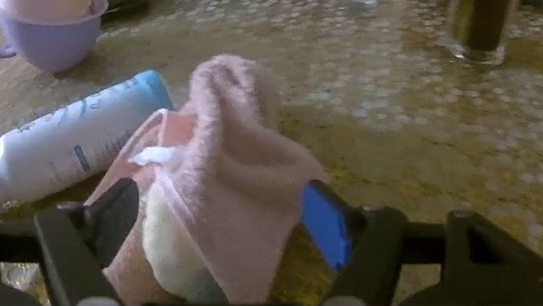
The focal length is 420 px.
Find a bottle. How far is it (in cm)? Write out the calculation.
Location: (75, 139)
Edge pixels: (50, 112), (82, 181)
Size in the image = √((82 - 50)² + (181 - 112)²) = 76 px
Real size ≈ 4.9 cm
Distance = focal length · real size / size in the image = 420 · 4.9 / 76 = 27.1 cm
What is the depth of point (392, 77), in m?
0.34
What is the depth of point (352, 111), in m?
0.31
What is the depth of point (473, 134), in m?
0.28
